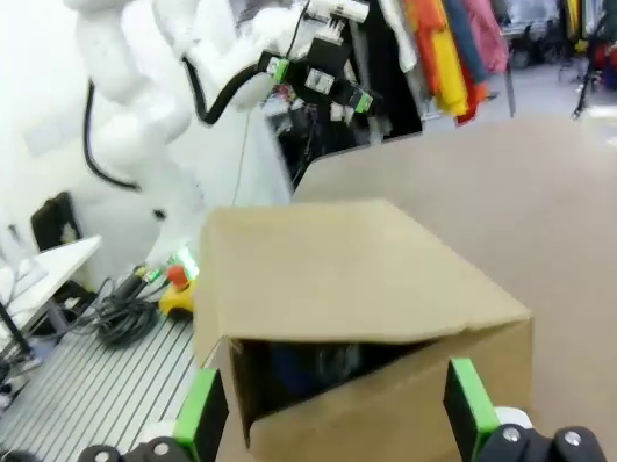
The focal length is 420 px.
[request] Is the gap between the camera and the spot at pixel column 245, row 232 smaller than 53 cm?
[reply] yes
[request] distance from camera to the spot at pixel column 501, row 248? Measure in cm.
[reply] 44.1 cm
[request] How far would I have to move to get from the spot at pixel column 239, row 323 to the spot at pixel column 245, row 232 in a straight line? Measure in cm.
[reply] 14.0 cm
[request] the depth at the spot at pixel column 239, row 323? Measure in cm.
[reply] 21.7 cm
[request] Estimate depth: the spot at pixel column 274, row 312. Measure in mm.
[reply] 228 mm
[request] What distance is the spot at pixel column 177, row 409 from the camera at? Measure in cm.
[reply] 56.8 cm
